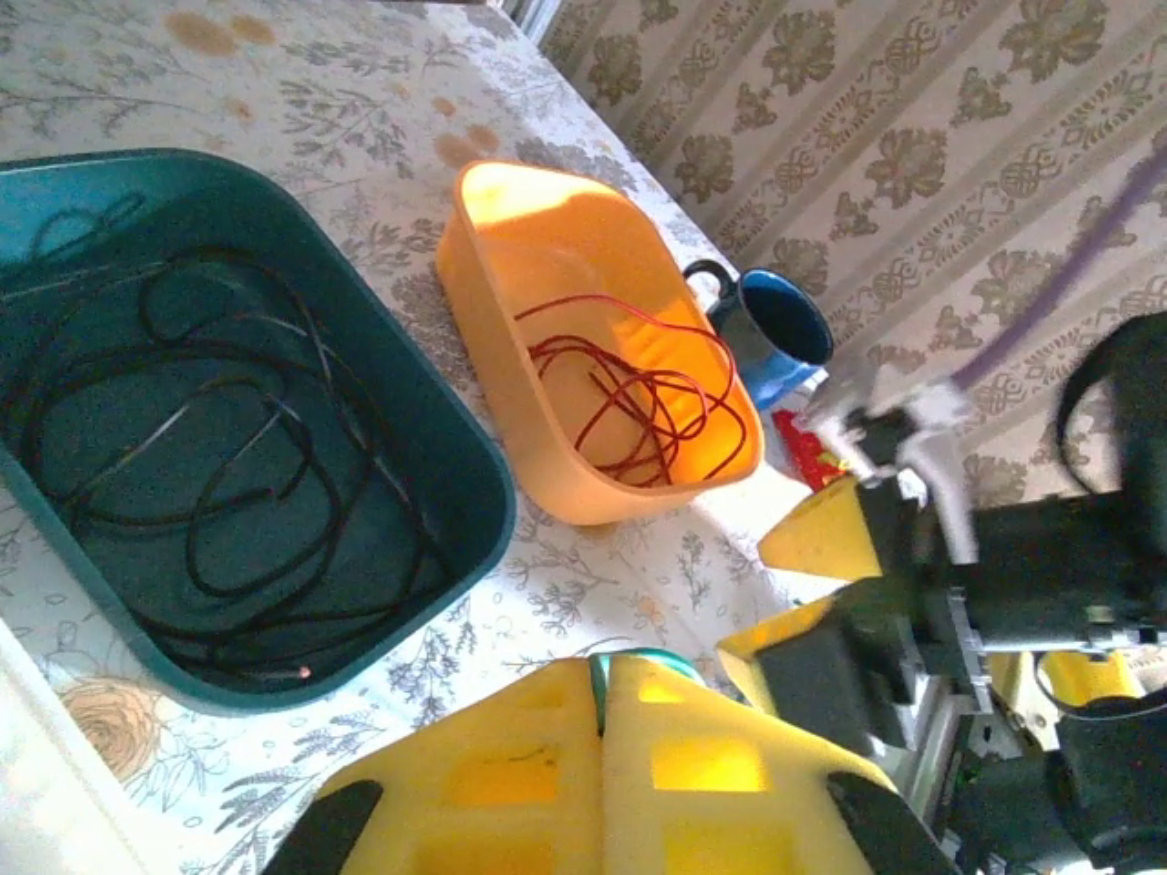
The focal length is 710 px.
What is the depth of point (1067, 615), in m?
0.24
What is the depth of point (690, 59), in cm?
68.4
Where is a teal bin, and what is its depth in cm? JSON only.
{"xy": [440, 440], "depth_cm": 34.4}
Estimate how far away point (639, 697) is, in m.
0.08
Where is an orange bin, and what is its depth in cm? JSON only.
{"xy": [502, 349], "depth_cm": 39.0}
